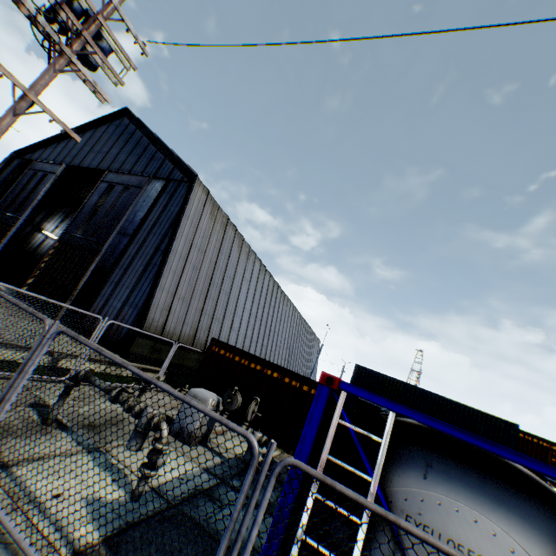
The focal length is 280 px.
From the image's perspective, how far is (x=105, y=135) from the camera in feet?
76.6

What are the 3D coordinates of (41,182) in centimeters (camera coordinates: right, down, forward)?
(-2060, -828, 2419)

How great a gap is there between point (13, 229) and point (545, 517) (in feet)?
97.2

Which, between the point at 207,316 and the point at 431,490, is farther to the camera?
the point at 207,316

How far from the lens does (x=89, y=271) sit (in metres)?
16.6

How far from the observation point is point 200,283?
17875mm

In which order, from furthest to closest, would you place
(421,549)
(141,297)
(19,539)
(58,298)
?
1. (58,298)
2. (141,297)
3. (19,539)
4. (421,549)

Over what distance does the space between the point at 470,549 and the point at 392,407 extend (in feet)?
3.74

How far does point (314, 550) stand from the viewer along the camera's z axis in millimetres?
2645

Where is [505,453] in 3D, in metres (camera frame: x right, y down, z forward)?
(1.99, 1.54, 2.44)

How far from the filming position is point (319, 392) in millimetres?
3076

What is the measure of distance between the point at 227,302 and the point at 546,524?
781 inches

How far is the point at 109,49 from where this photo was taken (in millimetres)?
7402

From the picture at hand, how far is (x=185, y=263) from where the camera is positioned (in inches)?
642

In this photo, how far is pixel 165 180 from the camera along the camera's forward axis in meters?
18.4

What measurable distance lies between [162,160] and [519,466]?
22.2 metres

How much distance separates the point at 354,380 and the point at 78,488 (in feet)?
78.4

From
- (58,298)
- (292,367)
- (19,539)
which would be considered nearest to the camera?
(19,539)

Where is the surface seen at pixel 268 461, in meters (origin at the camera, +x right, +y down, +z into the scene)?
(-0.09, 1.73, 2.62)

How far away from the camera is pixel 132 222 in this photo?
17.6 m

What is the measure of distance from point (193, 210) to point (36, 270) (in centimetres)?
1126

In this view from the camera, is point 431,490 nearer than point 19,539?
Yes

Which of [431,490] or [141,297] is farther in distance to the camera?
[141,297]
